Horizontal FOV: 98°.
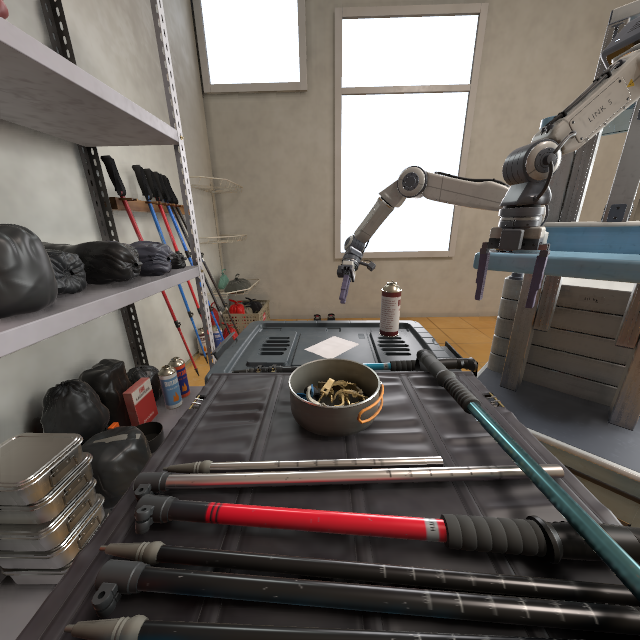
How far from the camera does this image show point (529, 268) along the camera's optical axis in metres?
0.735

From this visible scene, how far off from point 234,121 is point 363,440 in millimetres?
2481

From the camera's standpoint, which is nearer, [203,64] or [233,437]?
[233,437]

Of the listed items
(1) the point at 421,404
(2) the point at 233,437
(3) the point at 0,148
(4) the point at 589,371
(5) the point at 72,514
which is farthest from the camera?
(4) the point at 589,371

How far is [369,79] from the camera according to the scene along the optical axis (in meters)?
2.001

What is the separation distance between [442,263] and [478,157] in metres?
0.829

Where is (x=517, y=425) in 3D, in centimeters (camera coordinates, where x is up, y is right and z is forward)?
(-16.9, 31.6, 44.5)

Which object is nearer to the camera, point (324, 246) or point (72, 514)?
point (72, 514)

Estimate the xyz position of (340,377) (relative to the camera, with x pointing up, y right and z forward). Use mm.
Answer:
(-114, 41, 553)

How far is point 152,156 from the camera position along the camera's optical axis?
1.441m

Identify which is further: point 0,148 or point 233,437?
point 0,148

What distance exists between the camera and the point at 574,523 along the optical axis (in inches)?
9.99

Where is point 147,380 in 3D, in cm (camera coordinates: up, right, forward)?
(-23.5, -67.1, 108.1)

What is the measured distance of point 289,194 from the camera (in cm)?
225.9

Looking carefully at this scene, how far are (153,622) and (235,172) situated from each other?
2.502 metres

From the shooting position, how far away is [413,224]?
2315 mm

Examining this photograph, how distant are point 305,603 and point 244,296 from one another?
244.9 centimetres

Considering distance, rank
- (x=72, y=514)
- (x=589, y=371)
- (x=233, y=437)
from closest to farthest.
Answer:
(x=233, y=437) → (x=72, y=514) → (x=589, y=371)

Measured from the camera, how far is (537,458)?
0.382 m

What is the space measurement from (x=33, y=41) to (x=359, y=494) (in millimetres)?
910

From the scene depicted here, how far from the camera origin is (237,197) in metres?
2.271

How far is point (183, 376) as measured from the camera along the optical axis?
4.027ft

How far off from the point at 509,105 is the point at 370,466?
2781 mm
